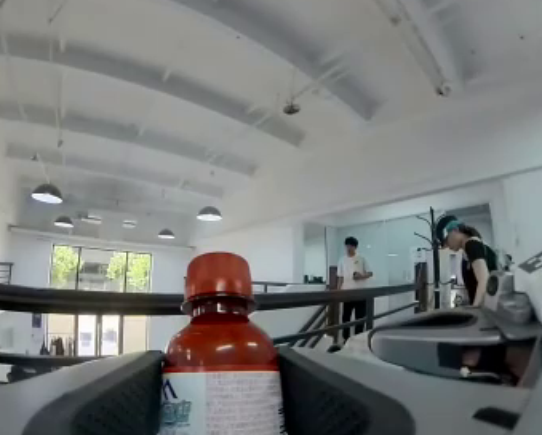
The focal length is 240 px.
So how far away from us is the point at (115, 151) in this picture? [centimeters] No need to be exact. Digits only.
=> 426
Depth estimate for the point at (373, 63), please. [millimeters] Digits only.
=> 2912
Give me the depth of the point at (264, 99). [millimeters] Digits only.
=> 3800
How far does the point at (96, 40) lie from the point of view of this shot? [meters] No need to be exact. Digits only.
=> 2.19
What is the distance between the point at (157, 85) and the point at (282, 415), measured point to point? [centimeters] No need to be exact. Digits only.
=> 391
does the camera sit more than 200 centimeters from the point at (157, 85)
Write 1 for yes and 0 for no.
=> 1
